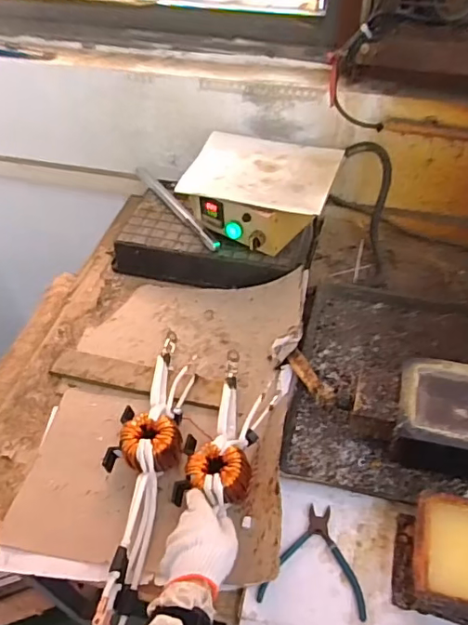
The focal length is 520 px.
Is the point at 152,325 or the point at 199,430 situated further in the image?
the point at 152,325

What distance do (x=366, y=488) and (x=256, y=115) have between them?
736 millimetres

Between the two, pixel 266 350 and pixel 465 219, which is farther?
pixel 465 219

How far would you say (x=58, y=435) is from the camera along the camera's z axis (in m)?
0.792

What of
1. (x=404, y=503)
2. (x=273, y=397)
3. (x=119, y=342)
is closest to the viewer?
(x=404, y=503)

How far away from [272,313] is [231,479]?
1.126 feet

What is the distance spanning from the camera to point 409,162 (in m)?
1.038

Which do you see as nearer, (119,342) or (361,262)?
(119,342)

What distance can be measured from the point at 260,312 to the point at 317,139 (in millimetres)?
353

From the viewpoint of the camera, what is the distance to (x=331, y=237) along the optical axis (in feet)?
3.572

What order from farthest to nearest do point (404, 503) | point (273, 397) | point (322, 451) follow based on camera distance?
point (273, 397)
point (322, 451)
point (404, 503)

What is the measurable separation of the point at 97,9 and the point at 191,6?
20.6 cm

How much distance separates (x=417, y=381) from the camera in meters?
0.696

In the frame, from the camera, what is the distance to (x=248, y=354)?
876 millimetres

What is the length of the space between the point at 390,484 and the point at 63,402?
523mm

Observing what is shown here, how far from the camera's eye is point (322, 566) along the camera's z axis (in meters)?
0.592

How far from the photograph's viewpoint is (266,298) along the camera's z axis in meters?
0.938

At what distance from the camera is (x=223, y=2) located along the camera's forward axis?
1.054 metres

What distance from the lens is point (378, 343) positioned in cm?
86.9

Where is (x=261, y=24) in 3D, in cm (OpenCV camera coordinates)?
(5.3, -49.8, 105.4)

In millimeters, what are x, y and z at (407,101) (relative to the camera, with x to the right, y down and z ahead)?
(304, -350, 980)

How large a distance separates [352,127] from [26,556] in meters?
0.899

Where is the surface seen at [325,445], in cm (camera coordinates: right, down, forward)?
(13.3, 19.5, 72.1)
